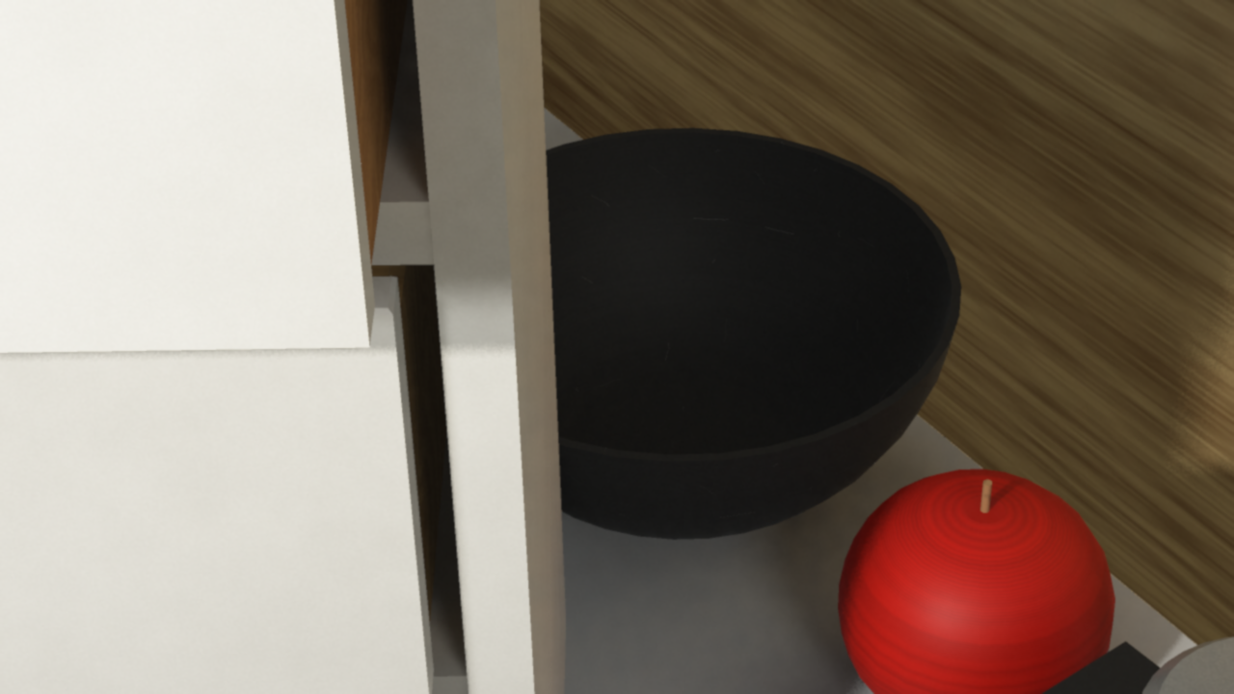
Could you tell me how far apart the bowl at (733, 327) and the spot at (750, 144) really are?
2.5 in.

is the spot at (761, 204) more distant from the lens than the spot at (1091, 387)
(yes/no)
No.

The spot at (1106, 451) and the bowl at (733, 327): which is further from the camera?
The spot at (1106, 451).

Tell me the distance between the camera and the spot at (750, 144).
32.9 in.

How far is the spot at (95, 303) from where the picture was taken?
16.3 in.

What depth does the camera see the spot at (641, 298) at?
33.5 in.

